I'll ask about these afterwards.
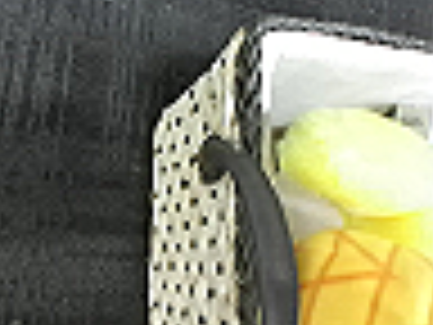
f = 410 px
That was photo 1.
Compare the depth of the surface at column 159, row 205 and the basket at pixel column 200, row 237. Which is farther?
surface at column 159, row 205
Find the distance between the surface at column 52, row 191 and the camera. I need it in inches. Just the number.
12.8
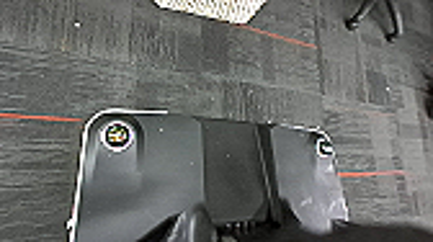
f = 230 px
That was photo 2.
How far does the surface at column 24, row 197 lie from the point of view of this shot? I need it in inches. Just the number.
22.3
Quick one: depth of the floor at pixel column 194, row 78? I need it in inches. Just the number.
32.7
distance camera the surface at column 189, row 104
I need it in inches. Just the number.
31.7
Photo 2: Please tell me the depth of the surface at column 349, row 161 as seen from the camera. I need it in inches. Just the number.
44.2
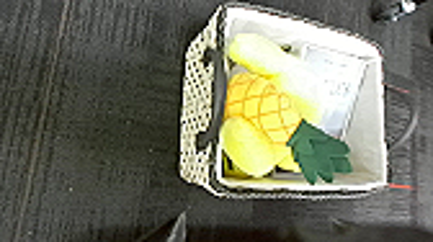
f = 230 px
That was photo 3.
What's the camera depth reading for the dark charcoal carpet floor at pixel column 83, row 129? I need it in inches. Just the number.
16.0
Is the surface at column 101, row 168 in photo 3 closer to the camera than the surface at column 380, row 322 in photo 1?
no
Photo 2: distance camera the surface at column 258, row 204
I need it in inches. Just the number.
21.5
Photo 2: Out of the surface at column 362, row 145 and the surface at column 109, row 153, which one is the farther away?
surface at column 362, row 145
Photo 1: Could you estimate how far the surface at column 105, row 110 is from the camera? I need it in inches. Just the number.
14.1
